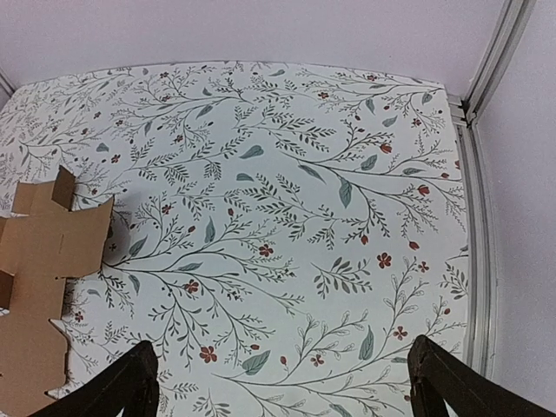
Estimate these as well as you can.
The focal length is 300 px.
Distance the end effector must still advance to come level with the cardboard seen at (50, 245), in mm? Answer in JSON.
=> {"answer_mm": 227}
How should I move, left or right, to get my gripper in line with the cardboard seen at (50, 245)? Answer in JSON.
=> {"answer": "left"}
